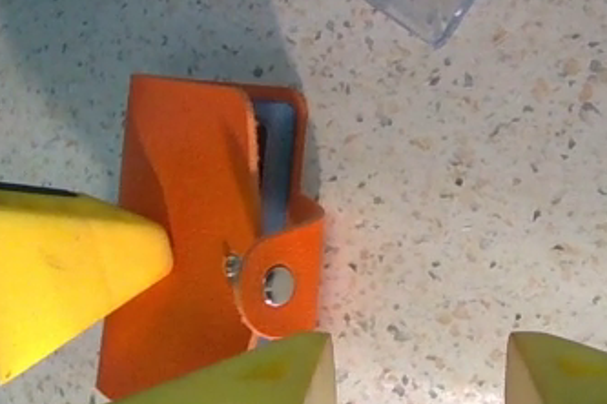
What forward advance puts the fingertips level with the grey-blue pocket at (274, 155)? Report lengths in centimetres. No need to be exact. 11 centimetres
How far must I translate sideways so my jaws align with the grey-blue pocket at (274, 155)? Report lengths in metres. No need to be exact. left by 0.04 metres
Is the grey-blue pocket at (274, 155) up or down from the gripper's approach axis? down
